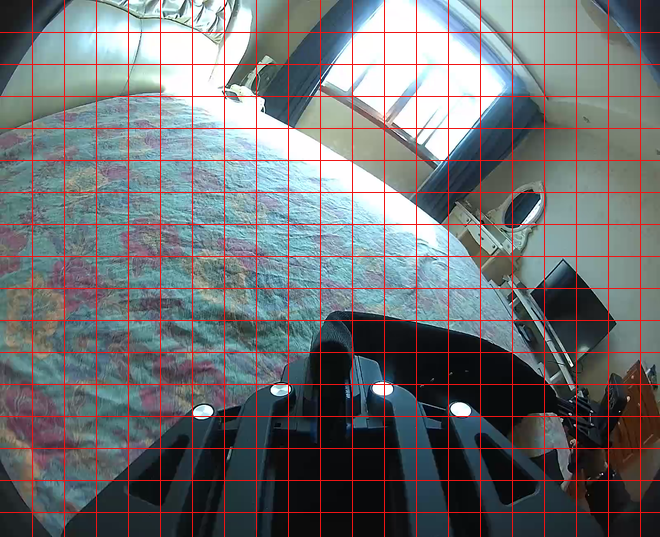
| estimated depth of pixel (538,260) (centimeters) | 198.3 |
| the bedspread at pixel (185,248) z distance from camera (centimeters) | 27.6 |
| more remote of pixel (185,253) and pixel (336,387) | pixel (185,253) |
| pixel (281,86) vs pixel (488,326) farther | pixel (281,86) |
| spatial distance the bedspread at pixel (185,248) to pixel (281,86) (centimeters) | 273.4 |
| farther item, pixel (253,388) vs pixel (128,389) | pixel (253,388) |
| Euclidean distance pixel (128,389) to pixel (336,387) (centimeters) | 17.6 |
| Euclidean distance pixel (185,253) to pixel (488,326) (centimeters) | 93.7 |
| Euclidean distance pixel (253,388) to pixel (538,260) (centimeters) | 289.3 |
